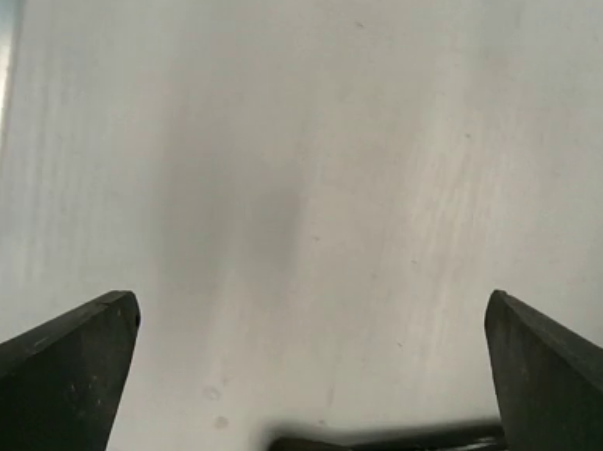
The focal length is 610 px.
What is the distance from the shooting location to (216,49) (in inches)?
10.32

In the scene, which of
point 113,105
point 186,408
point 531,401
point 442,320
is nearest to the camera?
point 531,401

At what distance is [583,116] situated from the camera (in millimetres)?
300

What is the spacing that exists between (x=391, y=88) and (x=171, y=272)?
129 millimetres

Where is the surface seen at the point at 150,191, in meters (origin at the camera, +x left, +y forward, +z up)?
(0.064, 0.264, 0.014)

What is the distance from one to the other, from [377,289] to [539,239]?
0.089 meters

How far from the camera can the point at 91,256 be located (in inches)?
10.32

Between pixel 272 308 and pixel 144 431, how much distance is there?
7.9 centimetres

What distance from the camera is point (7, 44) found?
0.245 meters

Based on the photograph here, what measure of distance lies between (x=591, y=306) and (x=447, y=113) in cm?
13.2

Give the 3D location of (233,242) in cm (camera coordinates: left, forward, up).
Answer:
(3.0, 27.3, -0.8)

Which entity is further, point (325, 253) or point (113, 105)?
point (325, 253)

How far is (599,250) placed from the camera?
12.26 inches

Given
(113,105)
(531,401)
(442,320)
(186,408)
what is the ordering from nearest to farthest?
(531,401) → (113,105) → (186,408) → (442,320)

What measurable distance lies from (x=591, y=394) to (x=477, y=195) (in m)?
0.213

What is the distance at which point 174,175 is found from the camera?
0.265m

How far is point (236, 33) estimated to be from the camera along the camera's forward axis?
26.3cm

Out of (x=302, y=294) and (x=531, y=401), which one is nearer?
(x=531, y=401)

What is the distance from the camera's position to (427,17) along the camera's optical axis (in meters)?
0.278

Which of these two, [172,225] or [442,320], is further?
[442,320]

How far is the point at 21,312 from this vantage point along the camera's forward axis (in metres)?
0.259

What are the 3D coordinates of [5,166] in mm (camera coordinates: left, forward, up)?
(118, 252, 24)

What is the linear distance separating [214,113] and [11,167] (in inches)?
3.32
